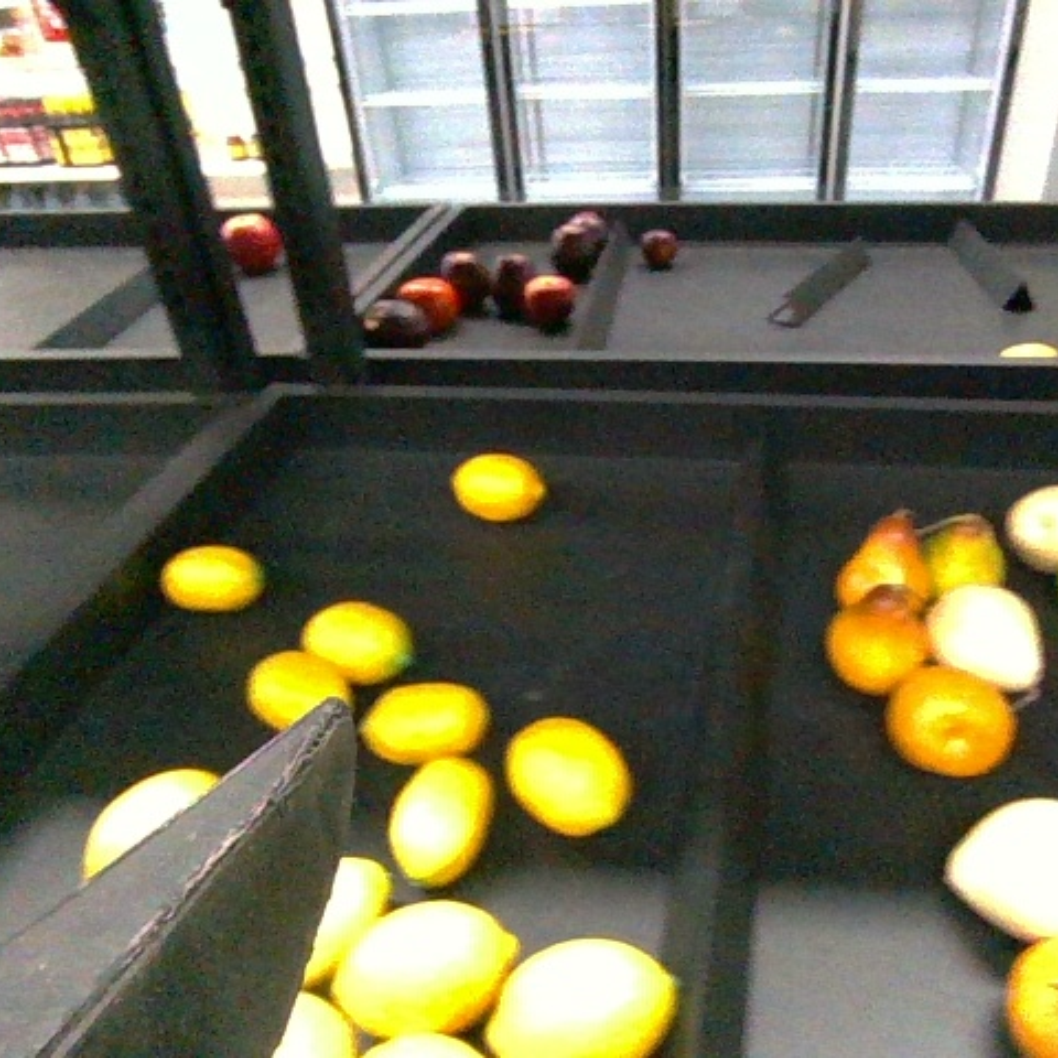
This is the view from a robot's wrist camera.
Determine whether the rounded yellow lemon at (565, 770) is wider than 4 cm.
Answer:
Yes.
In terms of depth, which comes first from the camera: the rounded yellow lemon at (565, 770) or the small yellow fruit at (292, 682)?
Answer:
The rounded yellow lemon, I think.
